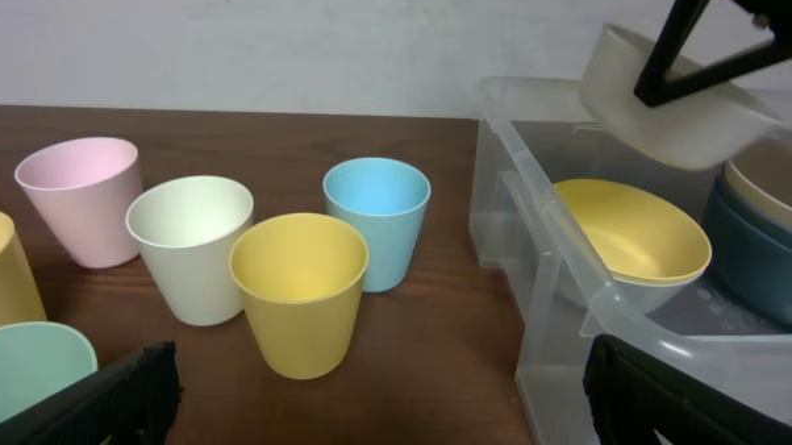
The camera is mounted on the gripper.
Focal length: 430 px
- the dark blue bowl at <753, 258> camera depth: 302mm
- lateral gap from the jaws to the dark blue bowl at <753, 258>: right by 271mm
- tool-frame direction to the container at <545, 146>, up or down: down
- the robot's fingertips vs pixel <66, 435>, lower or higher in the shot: higher
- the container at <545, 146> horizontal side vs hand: right
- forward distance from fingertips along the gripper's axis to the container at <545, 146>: 286mm
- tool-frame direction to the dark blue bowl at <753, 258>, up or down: down
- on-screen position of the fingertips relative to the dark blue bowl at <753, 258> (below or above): below
